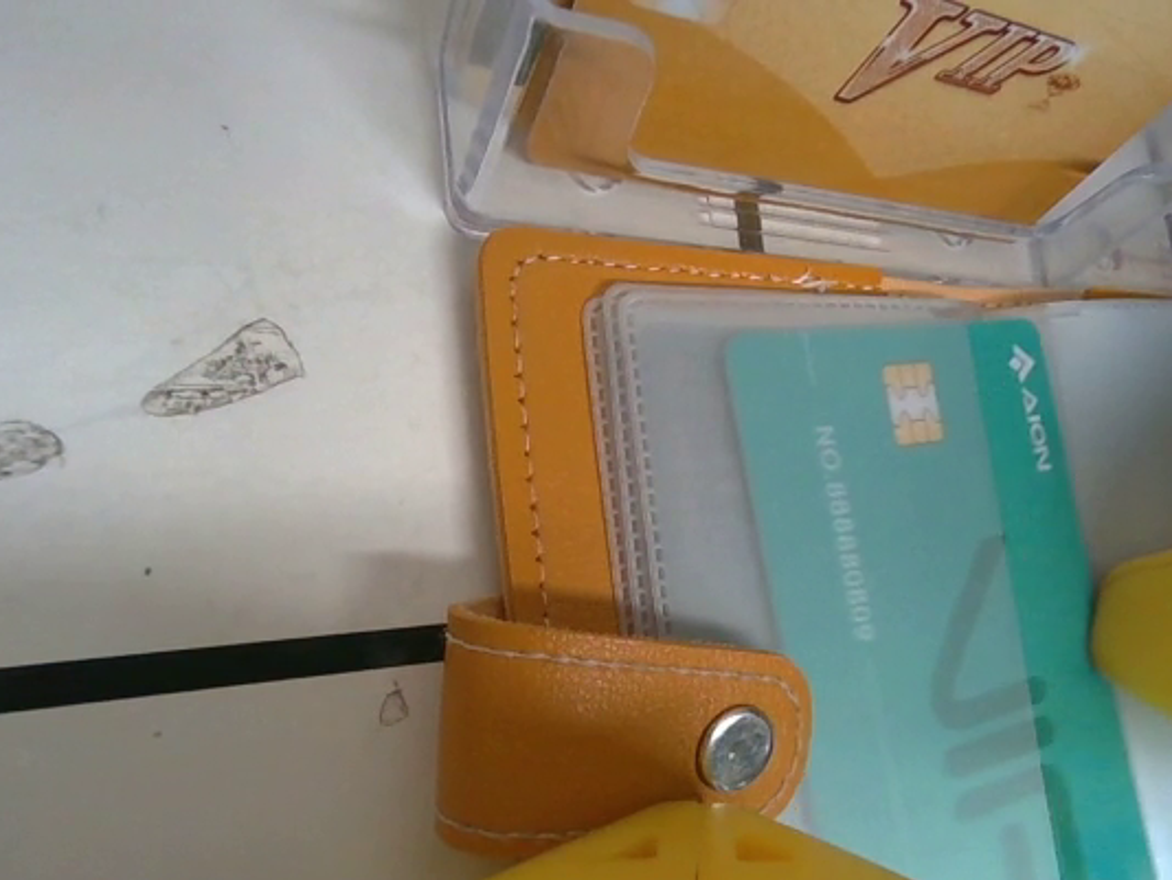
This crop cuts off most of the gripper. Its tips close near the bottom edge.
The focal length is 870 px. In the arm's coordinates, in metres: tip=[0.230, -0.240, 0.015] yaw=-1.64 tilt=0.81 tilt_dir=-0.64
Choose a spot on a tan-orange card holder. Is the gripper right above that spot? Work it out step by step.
Tan-orange card holder: pixel (536, 440)
Going straight down, the gripper lands at: (664, 838)
Offset right in the picture ≈ -0.019 m
Offset up in the picture ≈ 0.043 m
Picture right, in the arm's axes = (cos(yaw), sin(yaw)) = (cos(-1.64), sin(-1.64)) = (-0.069, -0.998)
Picture up, in the arm's axes = (-sin(yaw), cos(yaw)) = (0.998, -0.069)
Move = offset right * picture right + offset up * picture up = -0.019 * (-0.069, -0.998) + 0.043 * (0.998, -0.069) = (0.044, 0.016) m
New position = tip + move = (0.230, -0.240) + (0.044, 0.016) = (0.274, -0.224) m
Length of the move = sqrt(0.044^2 + 0.016^2) = 0.047 m
Lined up (within 0.02 m)? 0.047 >= 0.02, so no
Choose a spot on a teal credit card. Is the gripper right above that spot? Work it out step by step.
Teal credit card: pixel (909, 571)
Going straight down, the gripper lands at: (664, 838)
Offset right in the picture ≈ 0.030 m
Offset up in the picture ≈ 0.031 m
Picture right, in the arm's axes = (cos(yaw), sin(yaw)) = (cos(-1.64), sin(-1.64)) = (-0.069, -0.998)
Picture up, in the arm's axes = (-sin(yaw), cos(yaw)) = (0.998, -0.069)
Move = offset right * picture right + offset up * picture up = 0.030 * (-0.069, -0.998) + 0.031 * (0.998, -0.069) = (0.029, -0.032) m
New position = tip + move = (0.230, -0.240) + (0.029, -0.032) = (0.259, -0.272) m
Length of the move = sqrt(0.029^2 + (-0.032)^2) = 0.043 m
Lined up (within 0.02 m)? 0.043 >= 0.02, so no
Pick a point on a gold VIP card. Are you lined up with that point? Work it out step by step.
Gold VIP card: pixel (865, 88)
Going straight down, the gripper lands at: (664, 838)
Offset right in the picture ≈ 0.015 m
Offset up in the picture ≈ 0.087 m
Picture right, in the arm's axes = (cos(yaw), sin(yaw)) = (cos(-1.64), sin(-1.64)) = (-0.069, -0.998)
Picture up, in the arm's axes = (-sin(yaw), cos(yaw)) = (0.998, -0.069)
Move = offset right * picture right + offset up * picture up = 0.015 * (-0.069, -0.998) + 0.087 * (0.998, -0.069) = (0.086, -0.021) m
New position = tip + move = (0.230, -0.240) + (0.086, -0.021) = (0.316, -0.261) m
Length of the move = sqrt(0.086^2 + (-0.021)^2) = 0.089 m
Lined up (within 0.02 m)? 0.089 >= 0.02, so no
